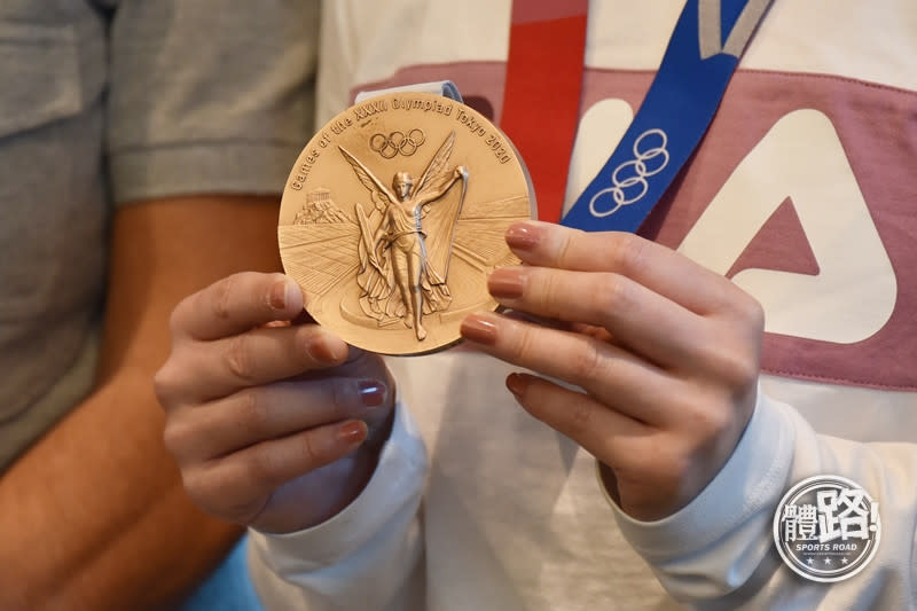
how wide the olympic medal seen at <401, 220> is?
Approx. 3.3 inches.
What's the range from the camera to the olympic medal seen at <401, 220>?
Approx. 15.4 inches.
